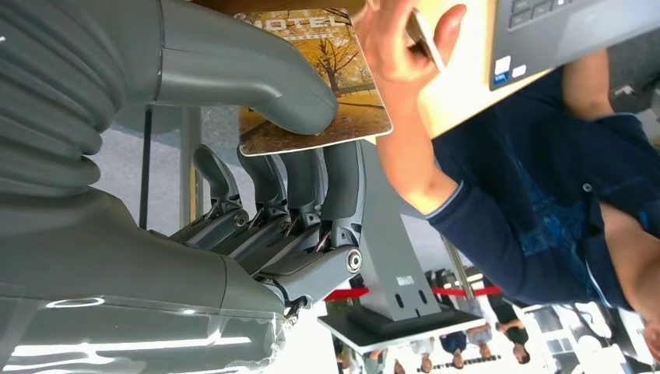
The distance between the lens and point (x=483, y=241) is 45.9cm.
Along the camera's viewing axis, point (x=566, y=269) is 47.4cm out.
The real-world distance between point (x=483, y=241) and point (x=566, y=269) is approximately 13.4cm.
